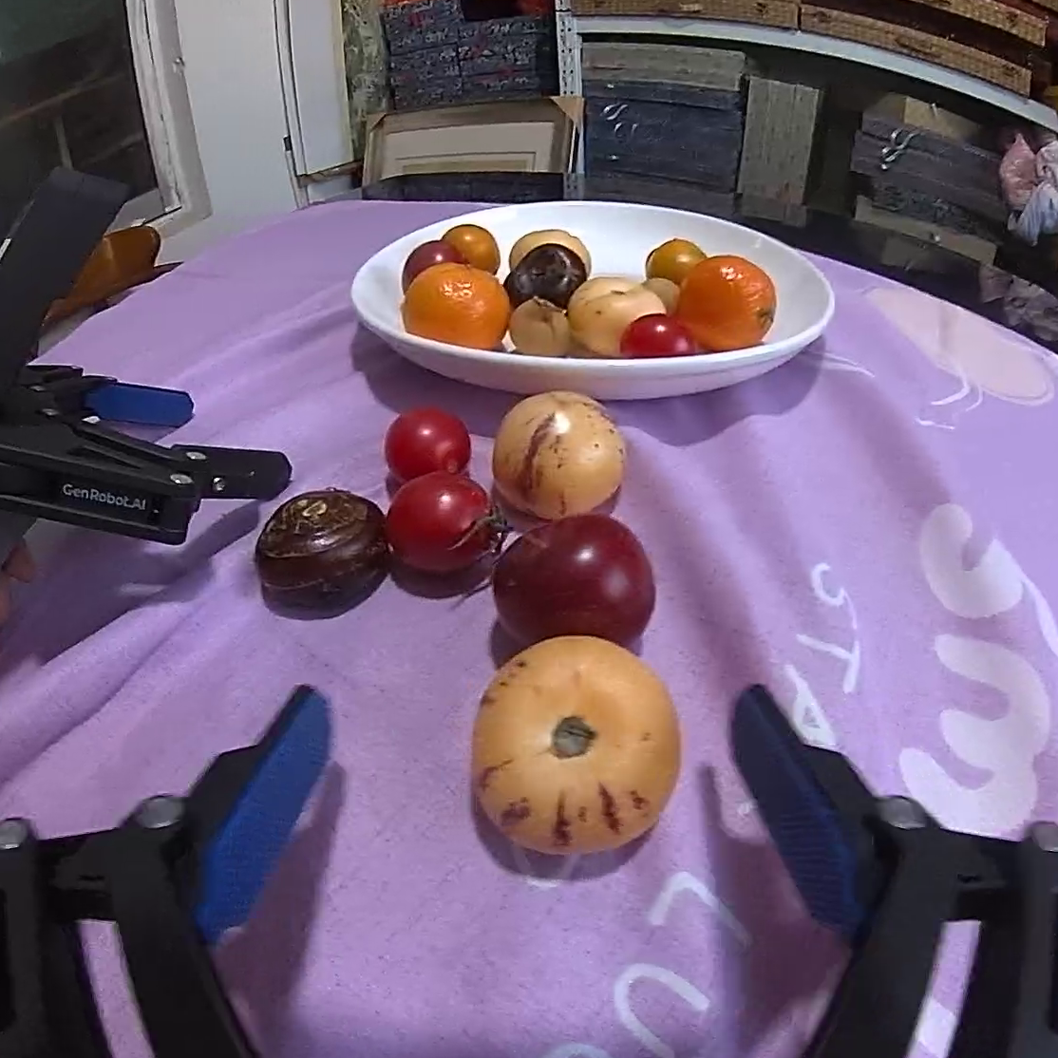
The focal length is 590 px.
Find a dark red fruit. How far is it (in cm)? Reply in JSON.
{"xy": [574, 581], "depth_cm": 13.5}
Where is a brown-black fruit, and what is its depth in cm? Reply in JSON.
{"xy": [320, 548], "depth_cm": 16.7}
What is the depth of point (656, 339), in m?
0.218
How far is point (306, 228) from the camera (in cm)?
53.6
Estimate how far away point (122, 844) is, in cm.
5.8
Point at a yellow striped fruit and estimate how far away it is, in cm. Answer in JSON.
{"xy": [576, 743], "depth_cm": 10.7}
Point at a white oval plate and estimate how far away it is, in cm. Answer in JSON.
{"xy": [595, 382], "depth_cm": 21.0}
